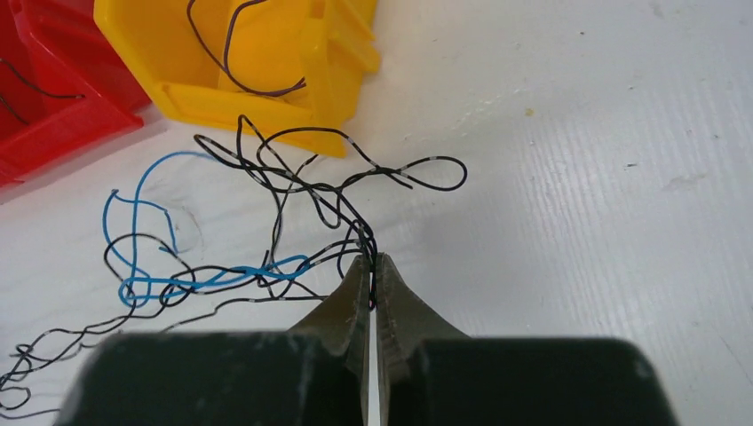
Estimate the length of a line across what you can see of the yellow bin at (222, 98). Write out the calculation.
Actual size: about 13.3 cm
Opposite edges: (128, 67), (378, 67)
Size in pixels = 378 - 128 = 250 px
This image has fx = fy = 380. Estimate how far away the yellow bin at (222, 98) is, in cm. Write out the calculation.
Distance from the camera = focal length * actual size / size in pixels = 380 * 13.3 / 250 = 20.2 cm
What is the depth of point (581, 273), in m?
0.201
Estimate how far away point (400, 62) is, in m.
0.220
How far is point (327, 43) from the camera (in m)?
0.156
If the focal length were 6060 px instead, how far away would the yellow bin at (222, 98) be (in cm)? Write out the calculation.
Distance from the camera = focal length * actual size / size in pixels = 6060 * 13.3 / 250 = 322.4 cm
